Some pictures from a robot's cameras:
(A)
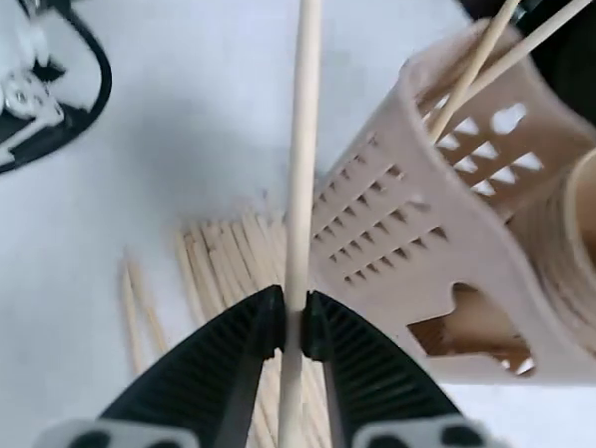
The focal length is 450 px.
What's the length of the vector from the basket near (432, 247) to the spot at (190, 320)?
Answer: They're about 6.0 inches apart.
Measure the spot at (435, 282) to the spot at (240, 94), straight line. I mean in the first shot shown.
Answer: Estimated: 8.2 inches.
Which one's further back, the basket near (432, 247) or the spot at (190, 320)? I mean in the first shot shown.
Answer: The spot at (190, 320), it's more distant.
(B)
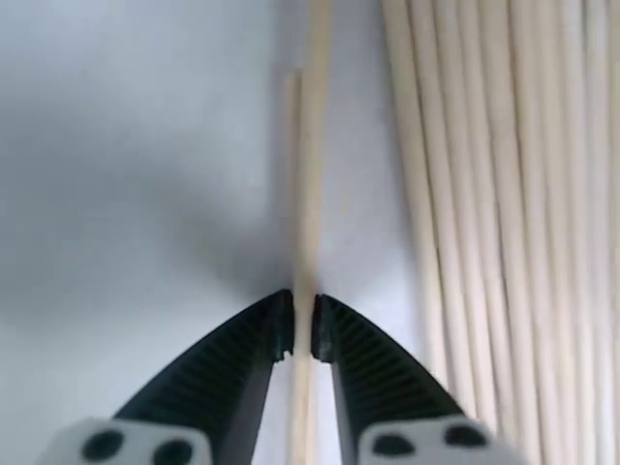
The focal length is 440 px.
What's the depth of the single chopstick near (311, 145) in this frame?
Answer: Looks like 5.1 inches.
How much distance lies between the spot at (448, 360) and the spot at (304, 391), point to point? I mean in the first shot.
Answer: About 3.5 inches.
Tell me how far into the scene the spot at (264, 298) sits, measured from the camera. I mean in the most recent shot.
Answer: The depth is 5.0 inches.
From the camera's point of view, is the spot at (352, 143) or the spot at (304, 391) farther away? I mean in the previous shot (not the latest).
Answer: The spot at (304, 391), it's more distant.
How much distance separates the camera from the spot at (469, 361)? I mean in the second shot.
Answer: Looks like 5.8 inches.
